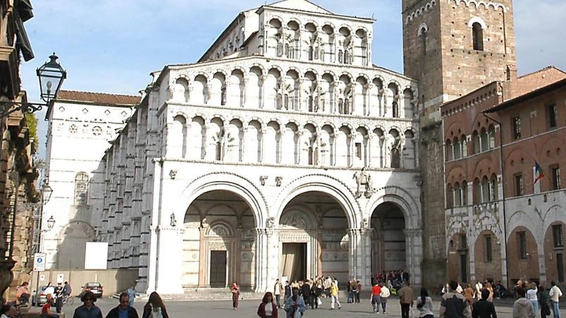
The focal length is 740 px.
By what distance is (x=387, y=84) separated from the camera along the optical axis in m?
45.3

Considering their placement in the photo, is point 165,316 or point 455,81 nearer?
point 165,316

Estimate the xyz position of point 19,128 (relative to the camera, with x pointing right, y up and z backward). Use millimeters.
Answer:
(-6703, 808, -19555)

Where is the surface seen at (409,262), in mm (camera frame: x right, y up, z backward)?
(7696, -6324, -44721)

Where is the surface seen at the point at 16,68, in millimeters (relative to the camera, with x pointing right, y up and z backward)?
(-5969, 2054, -17200)

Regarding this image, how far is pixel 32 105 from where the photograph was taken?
10209 mm

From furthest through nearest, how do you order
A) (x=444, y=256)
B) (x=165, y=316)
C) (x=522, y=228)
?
(x=444, y=256) > (x=522, y=228) > (x=165, y=316)

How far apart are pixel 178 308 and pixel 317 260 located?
46.5 feet

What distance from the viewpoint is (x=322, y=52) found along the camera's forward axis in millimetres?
44518

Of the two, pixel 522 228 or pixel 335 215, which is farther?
pixel 335 215

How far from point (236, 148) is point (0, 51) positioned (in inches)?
1112

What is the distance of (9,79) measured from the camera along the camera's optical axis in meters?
15.7

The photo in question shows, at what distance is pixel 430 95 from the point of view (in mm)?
44615

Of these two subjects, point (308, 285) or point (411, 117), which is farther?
point (411, 117)

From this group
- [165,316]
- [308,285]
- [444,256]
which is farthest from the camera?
[444,256]

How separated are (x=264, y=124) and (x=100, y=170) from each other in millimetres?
28784

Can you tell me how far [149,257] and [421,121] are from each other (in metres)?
18.1

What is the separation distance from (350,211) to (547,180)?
12870 mm

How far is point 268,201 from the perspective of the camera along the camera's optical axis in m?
41.8

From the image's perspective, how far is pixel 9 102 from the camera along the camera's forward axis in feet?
31.8

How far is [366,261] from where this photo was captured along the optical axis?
143 ft

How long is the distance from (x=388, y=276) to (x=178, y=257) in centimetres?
1273

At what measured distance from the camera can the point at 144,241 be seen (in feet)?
139
